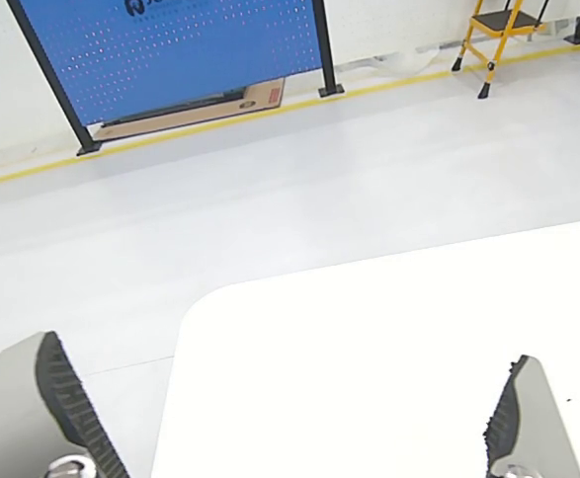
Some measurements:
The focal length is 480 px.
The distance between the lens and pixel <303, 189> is 2051 millimetres.
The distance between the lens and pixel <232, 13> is 2591 millimetres.
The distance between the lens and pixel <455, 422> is 285 millimetres.
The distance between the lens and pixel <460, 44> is 2813 millimetres.
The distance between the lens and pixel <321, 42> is 2693 millimetres.
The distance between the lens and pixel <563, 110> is 2159 millimetres.
